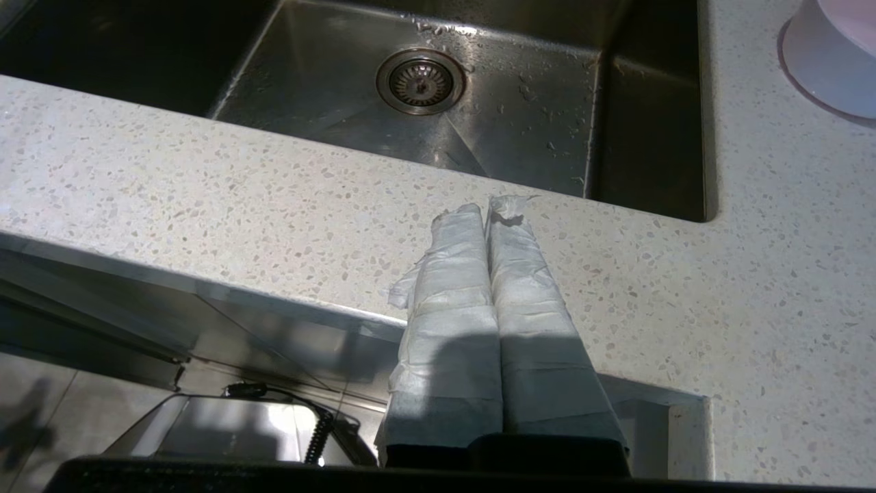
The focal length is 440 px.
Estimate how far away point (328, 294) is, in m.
0.22
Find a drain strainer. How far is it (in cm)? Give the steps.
Position in the image: (421, 83)
Edges: (377, 81), (463, 81)
Apparent size = 463 − 377 = 86 px
Actual size ≈ 11.7 cm
Depth = focal length × actual size ÷ apparent size = 440 × 11.7 ÷ 86 = 59.9 cm
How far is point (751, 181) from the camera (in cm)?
26.4
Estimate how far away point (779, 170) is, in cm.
26.8
